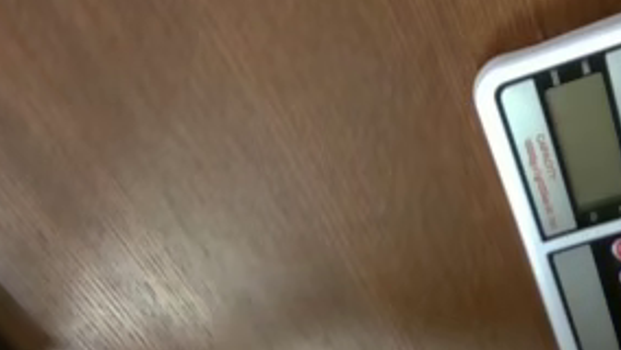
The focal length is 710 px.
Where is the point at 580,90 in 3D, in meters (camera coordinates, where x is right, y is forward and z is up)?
(0.093, 0.237, 0.029)

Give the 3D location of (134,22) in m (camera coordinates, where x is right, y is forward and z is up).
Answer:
(-0.058, 0.250, 0.051)

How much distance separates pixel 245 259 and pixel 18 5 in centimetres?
12.1

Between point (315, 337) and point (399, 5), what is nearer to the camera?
point (399, 5)

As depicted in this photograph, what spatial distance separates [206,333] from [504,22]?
6.90 inches

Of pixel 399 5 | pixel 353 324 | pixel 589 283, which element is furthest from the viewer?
pixel 353 324

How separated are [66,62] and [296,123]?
0.265 feet

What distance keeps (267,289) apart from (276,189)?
0.154 feet

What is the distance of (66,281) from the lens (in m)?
0.296

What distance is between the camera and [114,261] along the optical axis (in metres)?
0.291

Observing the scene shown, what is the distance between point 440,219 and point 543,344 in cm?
8.4

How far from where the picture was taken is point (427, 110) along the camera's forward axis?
0.855ft

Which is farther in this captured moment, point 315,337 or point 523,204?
point 315,337

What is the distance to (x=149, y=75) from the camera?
258 millimetres

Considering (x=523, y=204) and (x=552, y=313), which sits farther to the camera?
(x=552, y=313)

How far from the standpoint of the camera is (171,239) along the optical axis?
286mm

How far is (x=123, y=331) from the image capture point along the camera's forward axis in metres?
0.307

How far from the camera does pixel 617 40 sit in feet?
0.744

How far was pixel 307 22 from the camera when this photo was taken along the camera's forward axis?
24.8 centimetres

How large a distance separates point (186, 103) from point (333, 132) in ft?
0.175

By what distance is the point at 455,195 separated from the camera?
0.276 metres

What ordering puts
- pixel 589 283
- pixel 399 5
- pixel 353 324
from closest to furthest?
pixel 399 5 < pixel 589 283 < pixel 353 324

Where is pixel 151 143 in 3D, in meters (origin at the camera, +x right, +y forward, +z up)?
(-0.057, 0.269, 0.011)
